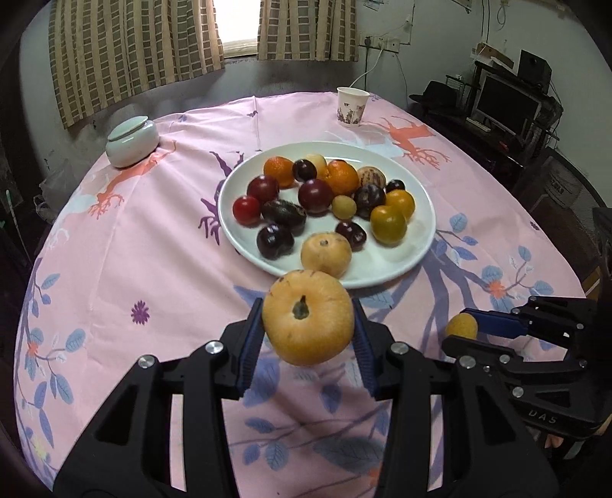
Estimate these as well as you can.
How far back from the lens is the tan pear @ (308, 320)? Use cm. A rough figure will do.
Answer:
Its depth is about 9 centimeters.
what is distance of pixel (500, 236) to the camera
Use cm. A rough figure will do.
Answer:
Depth: 26 centimeters.
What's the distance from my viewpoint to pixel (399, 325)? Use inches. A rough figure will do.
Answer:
Roughly 8 inches.
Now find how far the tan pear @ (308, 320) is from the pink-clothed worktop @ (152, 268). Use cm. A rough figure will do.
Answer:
Approximately 22 centimeters.
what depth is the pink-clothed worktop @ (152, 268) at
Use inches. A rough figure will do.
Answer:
About 9 inches from the camera.
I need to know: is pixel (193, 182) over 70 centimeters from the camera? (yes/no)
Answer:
no
